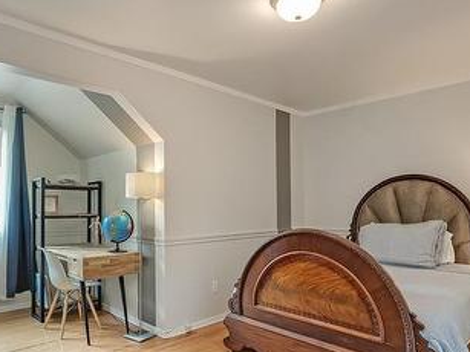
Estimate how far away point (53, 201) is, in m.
3.93
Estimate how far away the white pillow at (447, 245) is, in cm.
305.1
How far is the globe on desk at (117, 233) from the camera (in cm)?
328.9
